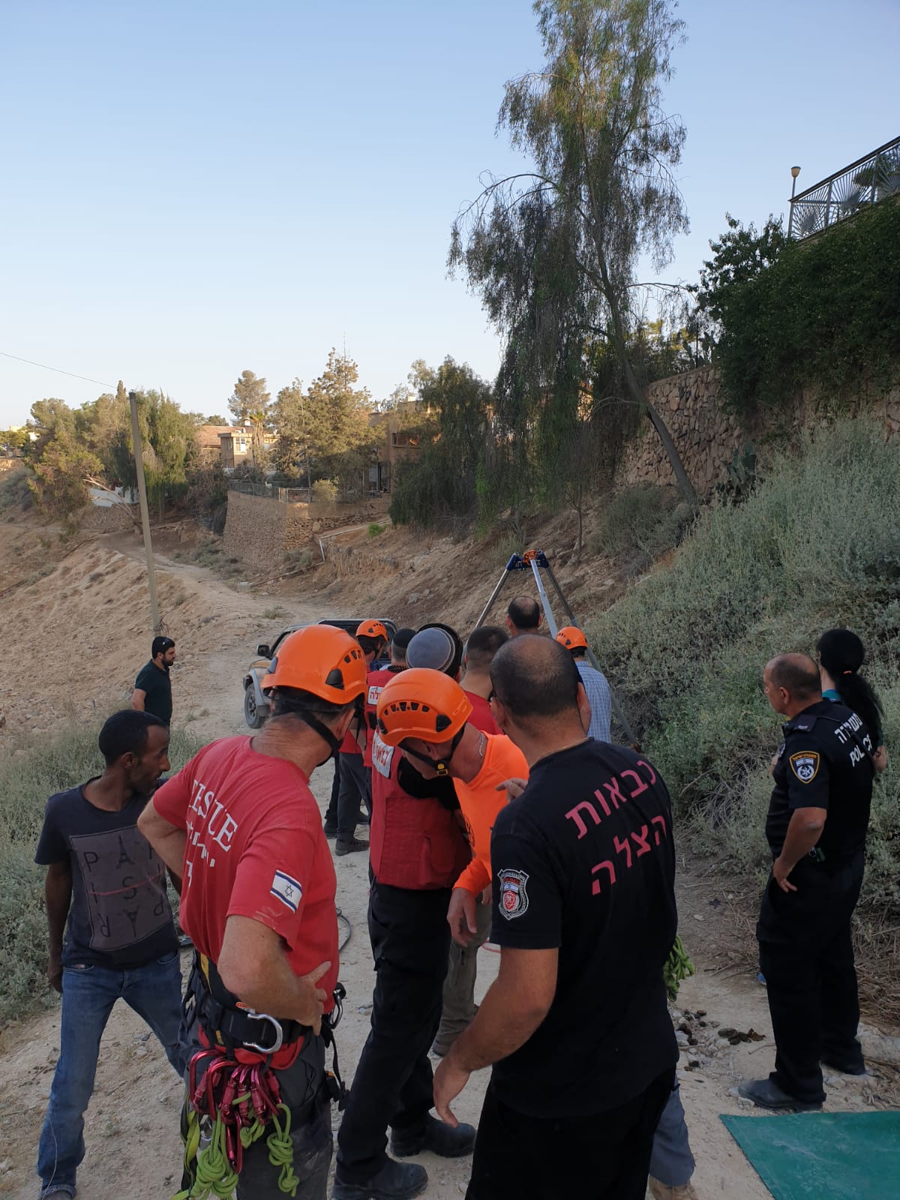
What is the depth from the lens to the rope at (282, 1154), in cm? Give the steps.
Edges: (279, 1102), (291, 1196)
Physical size parallel to the image plane ≈ 22.9 cm
Size in the image = √((291 − 279)² + (1196 − 1102)²) = 95 px
Focal length ≈ 770 px
Distance = focal length × physical size / size in the image = 770 × 22.9 / 95 = 185.6 cm
